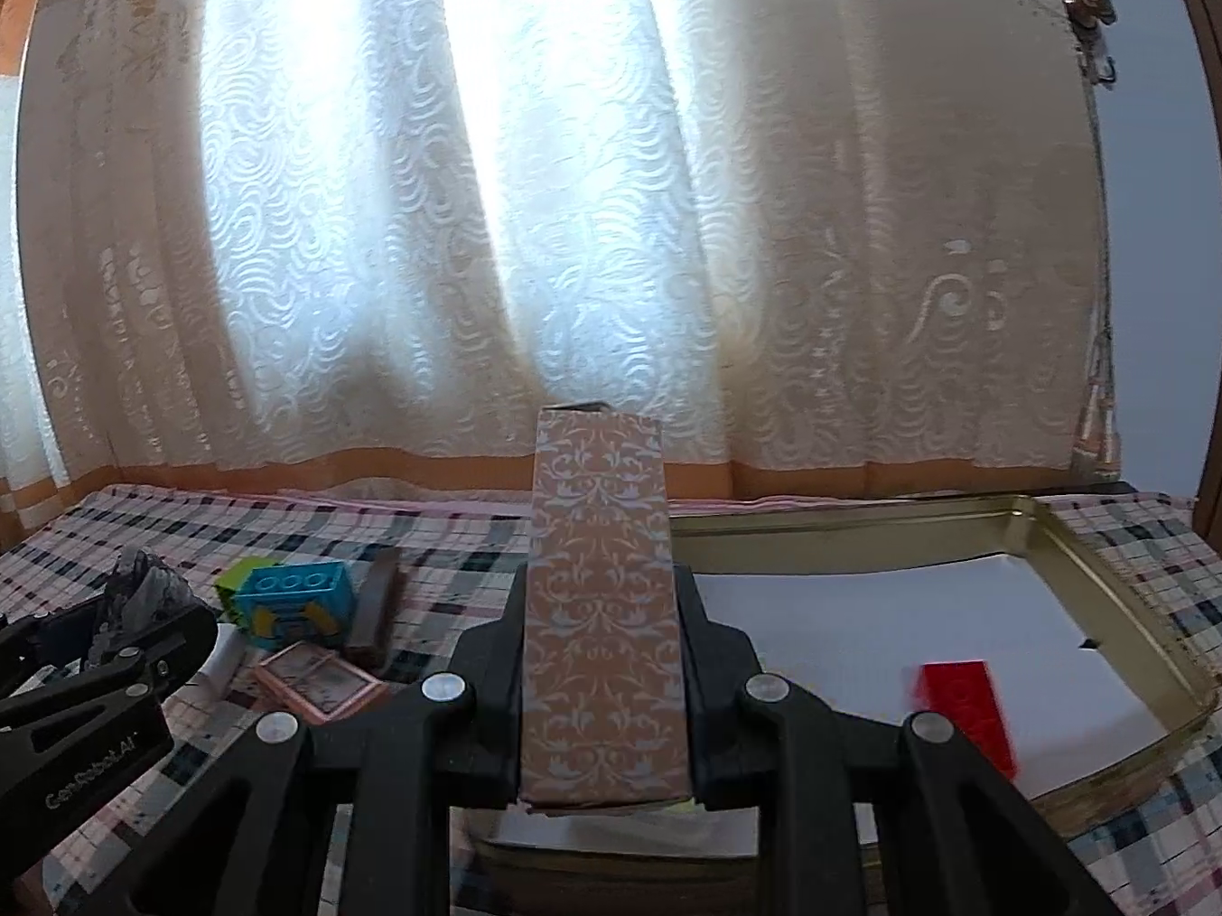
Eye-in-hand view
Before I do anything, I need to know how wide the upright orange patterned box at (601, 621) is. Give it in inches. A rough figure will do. I'd say 1 in.
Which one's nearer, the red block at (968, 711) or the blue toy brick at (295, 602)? It looks like the red block is nearer.
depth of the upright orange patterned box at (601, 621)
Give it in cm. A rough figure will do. The upright orange patterned box at (601, 621) sits about 9 cm away.
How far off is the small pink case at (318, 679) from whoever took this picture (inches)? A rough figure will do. It's roughly 9 in from the lens.
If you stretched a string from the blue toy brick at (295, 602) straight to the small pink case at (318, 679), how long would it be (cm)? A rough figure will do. Roughly 5 cm in a straight line.
